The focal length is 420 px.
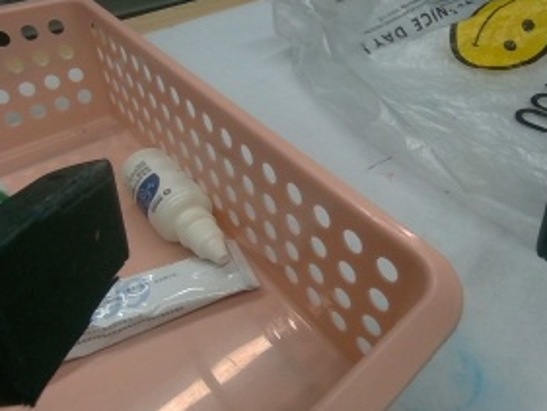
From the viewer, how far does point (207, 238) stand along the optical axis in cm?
20.5

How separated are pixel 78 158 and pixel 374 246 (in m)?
0.228

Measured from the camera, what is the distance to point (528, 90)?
32.7 cm

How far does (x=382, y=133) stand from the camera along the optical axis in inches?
11.24

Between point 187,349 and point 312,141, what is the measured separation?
0.163 m

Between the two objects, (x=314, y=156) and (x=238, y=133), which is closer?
(x=238, y=133)

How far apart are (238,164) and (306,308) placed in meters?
0.071

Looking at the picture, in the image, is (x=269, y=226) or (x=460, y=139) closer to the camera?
(x=269, y=226)

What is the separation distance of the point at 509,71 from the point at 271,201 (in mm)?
293

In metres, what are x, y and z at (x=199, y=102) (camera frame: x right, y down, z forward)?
(-0.032, -0.046, 0.191)

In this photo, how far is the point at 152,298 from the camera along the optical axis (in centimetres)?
19.4

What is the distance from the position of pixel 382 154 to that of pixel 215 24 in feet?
0.861

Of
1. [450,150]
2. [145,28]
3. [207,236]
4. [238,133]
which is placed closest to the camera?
[238,133]

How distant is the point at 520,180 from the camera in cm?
25.4

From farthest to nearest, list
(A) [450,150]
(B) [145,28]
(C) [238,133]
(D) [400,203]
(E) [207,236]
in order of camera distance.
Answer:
(B) [145,28]
(A) [450,150]
(D) [400,203]
(E) [207,236]
(C) [238,133]

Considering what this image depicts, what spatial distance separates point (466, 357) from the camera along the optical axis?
178 millimetres

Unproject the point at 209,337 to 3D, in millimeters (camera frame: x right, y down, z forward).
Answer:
(-28, 59, 191)

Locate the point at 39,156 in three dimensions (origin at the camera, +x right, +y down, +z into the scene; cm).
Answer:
(-15.2, -3.2, 29.0)

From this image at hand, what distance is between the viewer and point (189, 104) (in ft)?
0.662

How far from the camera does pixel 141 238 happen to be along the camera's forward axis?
0.234 m

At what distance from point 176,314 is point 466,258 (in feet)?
0.486

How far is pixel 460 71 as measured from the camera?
0.352 m

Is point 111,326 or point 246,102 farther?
point 246,102
